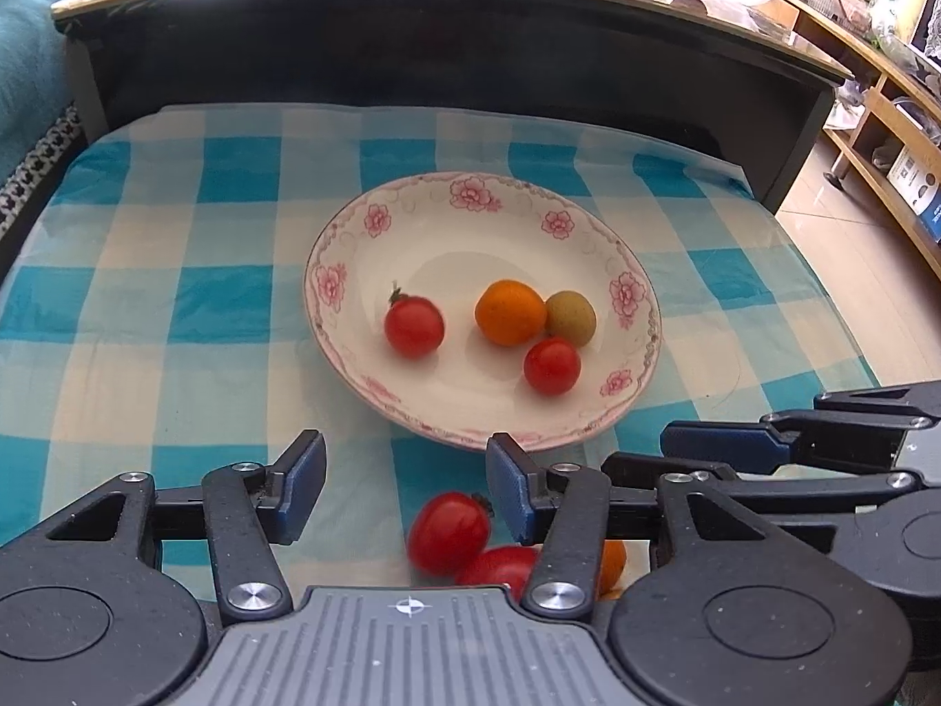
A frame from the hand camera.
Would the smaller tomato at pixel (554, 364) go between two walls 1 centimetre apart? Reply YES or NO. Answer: NO.
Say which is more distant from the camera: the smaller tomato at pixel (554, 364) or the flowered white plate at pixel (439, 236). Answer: The flowered white plate is further.
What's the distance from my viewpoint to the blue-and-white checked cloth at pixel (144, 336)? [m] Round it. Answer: The blue-and-white checked cloth at pixel (144, 336) sits about 0.25 metres away.
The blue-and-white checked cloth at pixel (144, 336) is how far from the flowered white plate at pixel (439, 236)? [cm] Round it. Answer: That's roughly 18 centimetres.
